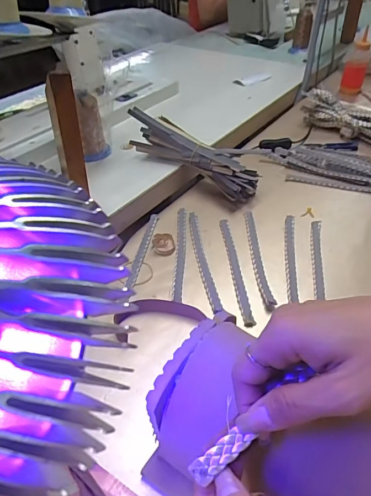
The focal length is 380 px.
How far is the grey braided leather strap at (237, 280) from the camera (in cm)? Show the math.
Edges: (221, 219), (250, 327)
Real size: about 14.7 cm
Size in pixels = sqrt((250 - 221)^2 + (327 - 219)^2) = 112 px
Distance = focal length * real size / size in pixels = 380 * 14.7 / 112 = 49.9 cm
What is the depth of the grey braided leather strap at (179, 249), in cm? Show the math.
Edges: (183, 208), (177, 302)
Real size: about 13.2 cm
Size in pixels = sqrt((183 - 177)^2 + (302 - 208)^2) = 94 px
Distance = focal length * real size / size in pixels = 380 * 13.2 / 94 = 53.4 cm
